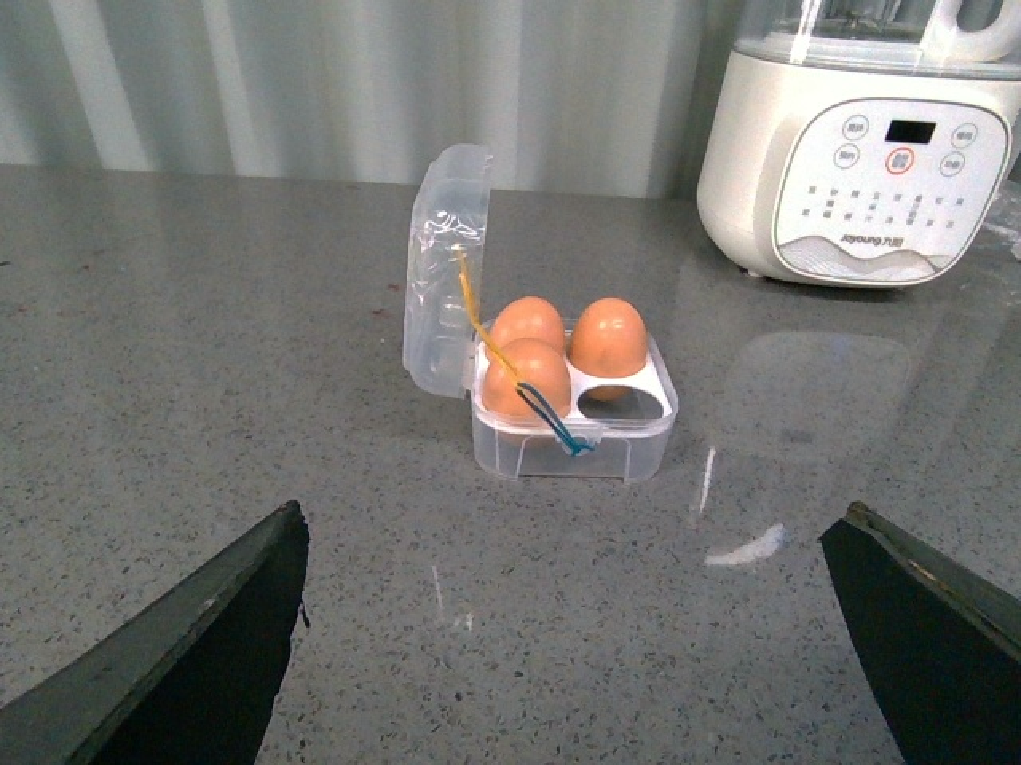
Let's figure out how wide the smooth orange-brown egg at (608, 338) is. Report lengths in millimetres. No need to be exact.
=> 38
